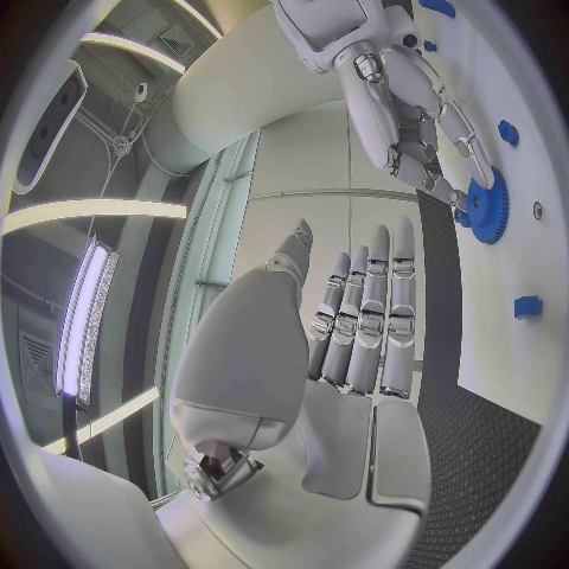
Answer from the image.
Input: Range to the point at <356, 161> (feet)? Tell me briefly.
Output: The camera is 3.4 feet from the point at <356, 161>.
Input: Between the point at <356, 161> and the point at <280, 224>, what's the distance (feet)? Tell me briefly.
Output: Estimated: 2.3 feet.
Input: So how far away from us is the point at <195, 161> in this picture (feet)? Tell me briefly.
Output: Somewhere near 4.8 feet.
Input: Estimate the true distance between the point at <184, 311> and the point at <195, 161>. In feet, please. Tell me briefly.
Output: I'd say 4.6 feet.
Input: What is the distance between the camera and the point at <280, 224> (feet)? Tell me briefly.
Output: About 3.9 feet from the camera.
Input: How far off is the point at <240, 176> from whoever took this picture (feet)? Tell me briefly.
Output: 6.2 feet, roughly.
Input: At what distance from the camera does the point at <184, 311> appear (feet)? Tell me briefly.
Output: The camera is 5.4 feet from the point at <184, 311>.
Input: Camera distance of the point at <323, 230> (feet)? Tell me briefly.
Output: I'd estimate 3.4 feet.
